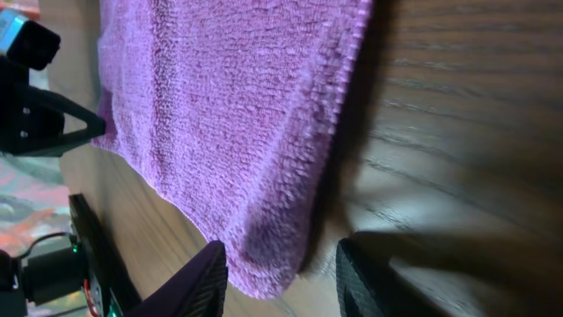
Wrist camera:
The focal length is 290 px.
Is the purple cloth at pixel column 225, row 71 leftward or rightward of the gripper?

left

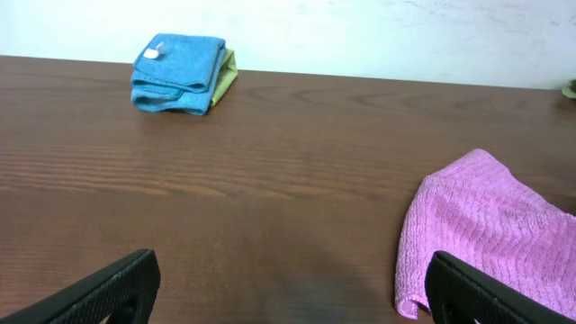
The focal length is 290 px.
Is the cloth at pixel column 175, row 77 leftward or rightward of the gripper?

left

